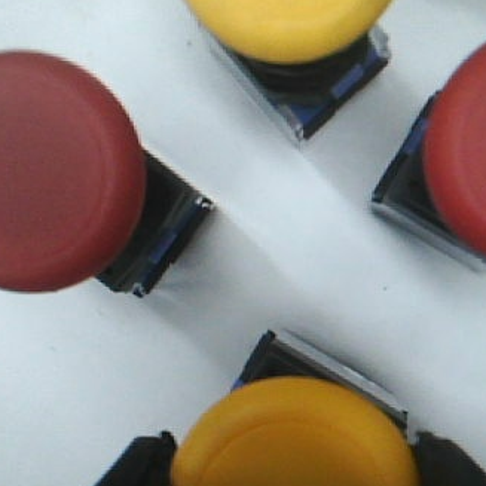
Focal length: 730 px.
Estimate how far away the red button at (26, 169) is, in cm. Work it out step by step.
Real size ≈ 3.7 cm
Endpoints: (26, 52), (26, 290)
Size in pixels = 290 - 52 = 238 px
Depth = focal length * real size / size in pixels = 730 * 3.7 / 238 = 11.3 cm
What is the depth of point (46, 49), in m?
0.19
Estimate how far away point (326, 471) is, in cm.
11.0
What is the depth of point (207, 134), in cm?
18.9
